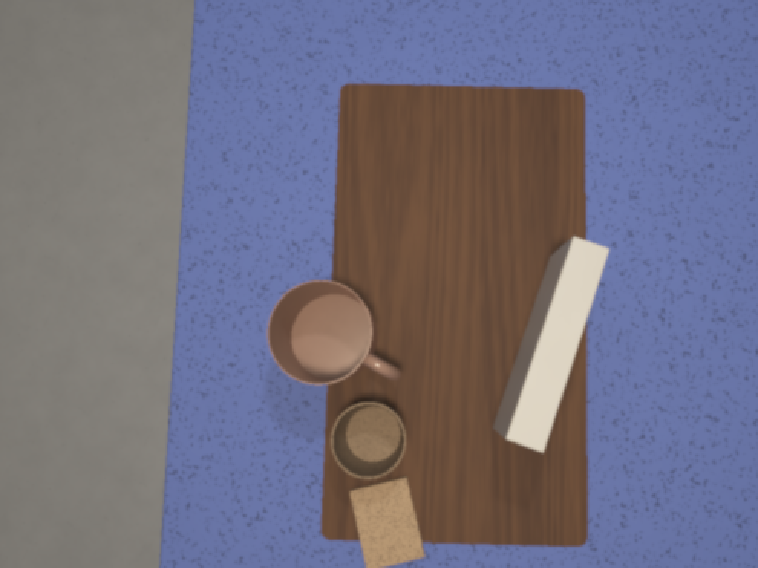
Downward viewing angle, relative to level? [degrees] 82
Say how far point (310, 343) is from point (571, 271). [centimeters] 24
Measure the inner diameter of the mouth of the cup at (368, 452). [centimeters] 6
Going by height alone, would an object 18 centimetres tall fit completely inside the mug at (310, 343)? no
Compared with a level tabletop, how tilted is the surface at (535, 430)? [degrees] 0
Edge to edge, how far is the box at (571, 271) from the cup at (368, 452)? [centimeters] 7
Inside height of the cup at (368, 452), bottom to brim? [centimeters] 5
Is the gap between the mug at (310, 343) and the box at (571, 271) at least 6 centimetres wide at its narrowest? yes
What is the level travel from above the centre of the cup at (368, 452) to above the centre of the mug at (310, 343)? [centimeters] 9
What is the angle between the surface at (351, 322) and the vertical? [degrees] 90
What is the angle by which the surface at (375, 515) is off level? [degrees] 0
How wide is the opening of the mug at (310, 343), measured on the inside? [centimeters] 8
